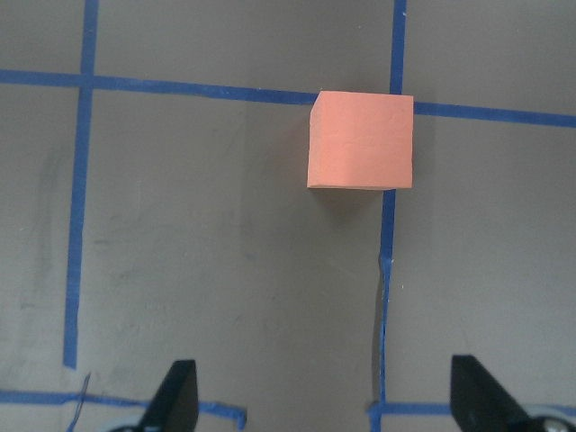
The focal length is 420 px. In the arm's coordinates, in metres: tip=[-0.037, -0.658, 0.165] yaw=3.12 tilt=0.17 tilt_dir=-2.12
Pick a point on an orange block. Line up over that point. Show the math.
Orange block: at (361, 130)
Going straight down, the gripper lands at: (289, 301)
Gap right in the image ≈ 0.043 m
Gap up in the image ≈ 0.117 m
Image right, in the arm's axes = (cos(yaw), sin(yaw)) = (cos(3.12), sin(3.12)) = (-1.000, 0.022)
Image up, in the arm's axes = (-sin(yaw), cos(yaw)) = (-0.022, -1.000)
Move = gap right × image right + gap up × image up = 0.043 × (-1.000, 0.022) + 0.117 × (-0.022, -1.000) = (-0.046, -0.116) m
Goal = tip + move = (-0.037, -0.658) + (-0.046, -0.116) = (-0.083, -0.774) m
Length of the move = √((-0.046)² + (-0.116)²) = 0.125 m
Lined up before the move (within 0.02 m)? 0.125 ≥ 0.02, so no
